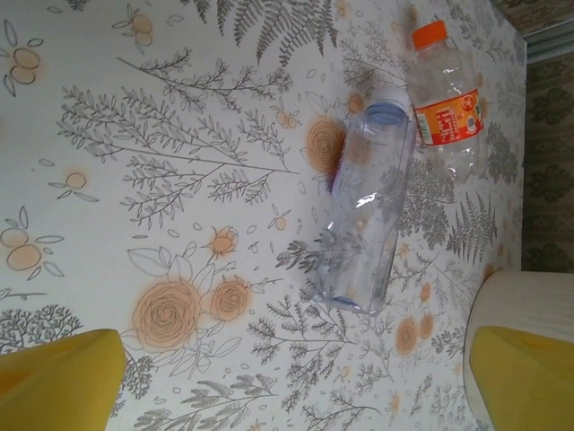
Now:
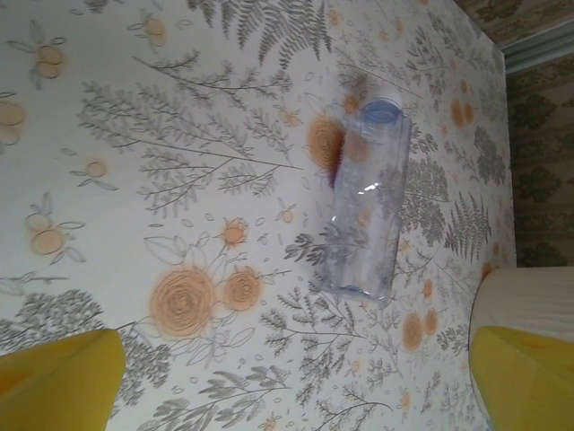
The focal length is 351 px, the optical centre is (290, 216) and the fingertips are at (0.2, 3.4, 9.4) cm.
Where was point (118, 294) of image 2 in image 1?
[99, 308]
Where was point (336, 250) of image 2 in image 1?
[330, 257]
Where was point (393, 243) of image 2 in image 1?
[391, 248]
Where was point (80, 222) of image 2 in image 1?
[58, 235]
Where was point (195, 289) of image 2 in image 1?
[180, 300]
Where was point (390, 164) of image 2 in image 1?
[394, 166]
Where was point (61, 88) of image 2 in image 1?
[38, 94]
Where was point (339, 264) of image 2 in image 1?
[333, 271]
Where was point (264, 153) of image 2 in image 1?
[258, 157]
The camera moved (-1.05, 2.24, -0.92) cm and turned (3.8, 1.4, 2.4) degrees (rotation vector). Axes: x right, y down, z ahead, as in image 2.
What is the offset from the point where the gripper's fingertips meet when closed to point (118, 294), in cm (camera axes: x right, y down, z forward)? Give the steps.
Match in image 1: (99, 308)
Lens distortion: small
Corrected for the turn = (99, 308) rotated by (-3.8, -1.4, -2.4) degrees = (88, 343)
Shift in y = 343 − 294 = 49 px
Pixels from centre = 343 − 216 = 127 px
Depth = (focal length × move down − pixels from centre × move ahead) ÷ shift = (351 × 2.24 − 127 × (-0.92)) ÷ 49 = (786.24 − (-116.84)) ÷ 49 = 903.08 ÷ 49 = 18.4 cm
Right of the camera = (x − centre x) × depth ÷ focal length = (118 − 290) × 18.4 ÷ 351 = -9.0 cm
Down from the camera = (y − centre y) × depth ÷ focal length = (294 − 216) × 18.4 ÷ 351 = 4.1 cm
Offset = (right, down, depth) − fingertips = (-9.0, 4.1, 18.4) − (0.2, 3.4, 9.4) = (-9.2, 0.7, 9.0) cm
Between the fingers? no
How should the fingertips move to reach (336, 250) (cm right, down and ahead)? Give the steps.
Match in image 1: (330, 257)
Lens distortion: small
Corrected for the turn = (330, 257) rotated by (-3.8, -1.4, -2.4) degrees = (324, 279)
Shift in y = 279 − 250 = 29 px
Pixels from centre = 279 − 216 = 63 px
Depth = (focal length × move down − pixels from centre × move ahead) ÷ shift = (351 × 2.24 − 63 × (-0.92)) ÷ 29 = (786.24 − (-57.96)) ÷ 29 = 844.2 ÷ 29 = 29.1 cm
Right of the camera = (x − centre x) × depth ÷ focal length = (336 − 290) × 29.1 ÷ 351 = 3.8 cm
Down from the camera = (y − centre y) × depth ÷ focal length = (250 − 216) × 29.1 ÷ 351 = 2.8 cm
Offset = (right, down, depth) − fingertips = (3.8, 2.8, 29.1) − (0.2, 3.4, 9.4) = (3.6, -0.6, 19.7) cm
Between the fingers? no
